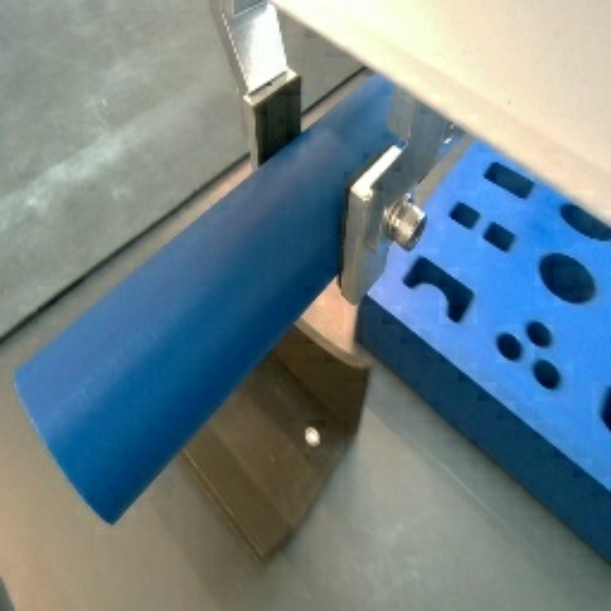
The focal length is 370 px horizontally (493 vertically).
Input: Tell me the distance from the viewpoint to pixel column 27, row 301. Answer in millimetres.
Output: 337
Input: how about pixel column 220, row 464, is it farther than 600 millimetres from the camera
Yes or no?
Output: no
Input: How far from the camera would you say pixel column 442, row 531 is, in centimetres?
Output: 25.4
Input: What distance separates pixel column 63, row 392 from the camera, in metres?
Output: 0.086
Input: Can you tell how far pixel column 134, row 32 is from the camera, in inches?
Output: 15.8
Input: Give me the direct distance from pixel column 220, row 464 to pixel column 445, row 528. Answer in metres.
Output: 0.159
